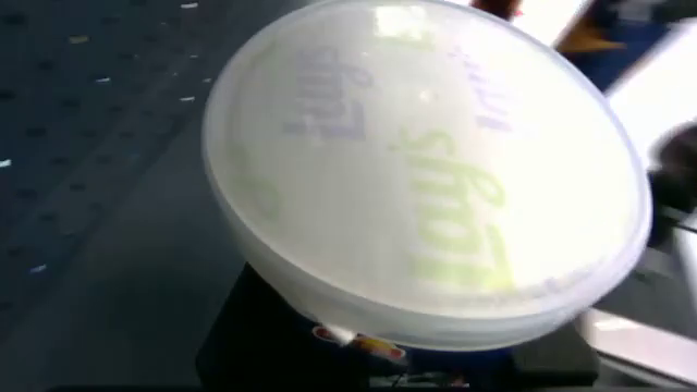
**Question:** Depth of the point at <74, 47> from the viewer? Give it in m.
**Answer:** 0.20 m from the camera.

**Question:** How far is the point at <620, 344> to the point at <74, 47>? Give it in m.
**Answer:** Best guess: 0.55 m.

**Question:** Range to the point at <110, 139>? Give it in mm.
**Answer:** It's roughly 250 mm from the lens.

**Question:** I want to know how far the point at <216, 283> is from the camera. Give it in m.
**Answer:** It's 0.25 m away.

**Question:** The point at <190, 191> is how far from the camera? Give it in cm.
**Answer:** The depth is 29 cm.

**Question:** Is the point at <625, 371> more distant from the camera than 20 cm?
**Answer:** yep

